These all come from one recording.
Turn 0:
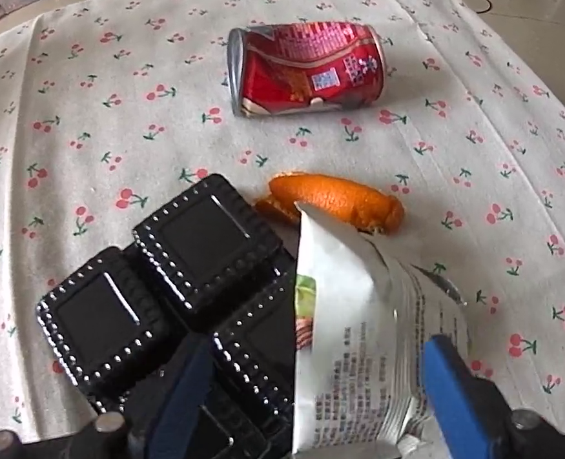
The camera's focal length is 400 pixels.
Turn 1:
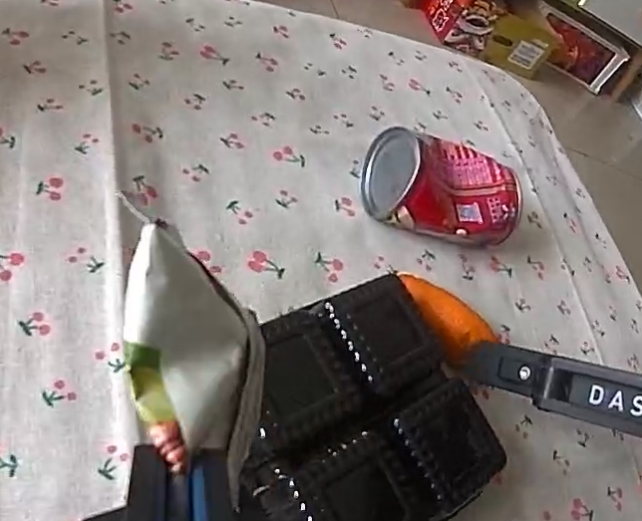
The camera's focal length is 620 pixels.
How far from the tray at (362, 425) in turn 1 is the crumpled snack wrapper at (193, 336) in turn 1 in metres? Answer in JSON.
{"value_m": 0.128}
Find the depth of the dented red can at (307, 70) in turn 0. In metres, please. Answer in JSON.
{"value_m": 0.205}
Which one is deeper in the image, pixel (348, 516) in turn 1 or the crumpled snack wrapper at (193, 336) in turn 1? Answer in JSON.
{"value": "pixel (348, 516) in turn 1"}
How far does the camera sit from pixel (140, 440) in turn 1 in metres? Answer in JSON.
{"value_m": 0.204}
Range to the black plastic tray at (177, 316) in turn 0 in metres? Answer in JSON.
{"value_m": 0.143}
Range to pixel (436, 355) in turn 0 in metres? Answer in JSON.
{"value_m": 0.097}
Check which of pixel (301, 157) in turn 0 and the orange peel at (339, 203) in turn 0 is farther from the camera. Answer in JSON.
{"value": "pixel (301, 157) in turn 0"}
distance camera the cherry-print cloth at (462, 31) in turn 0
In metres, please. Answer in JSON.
{"value_m": 0.282}
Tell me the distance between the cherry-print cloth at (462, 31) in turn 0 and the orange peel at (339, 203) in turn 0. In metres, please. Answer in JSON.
{"value_m": 0.229}
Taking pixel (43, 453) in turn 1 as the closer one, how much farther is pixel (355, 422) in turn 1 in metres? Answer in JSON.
{"value_m": 0.038}
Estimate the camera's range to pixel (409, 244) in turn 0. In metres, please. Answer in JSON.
{"value_m": 0.191}
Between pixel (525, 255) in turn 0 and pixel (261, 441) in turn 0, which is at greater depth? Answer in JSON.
{"value": "pixel (525, 255) in turn 0"}
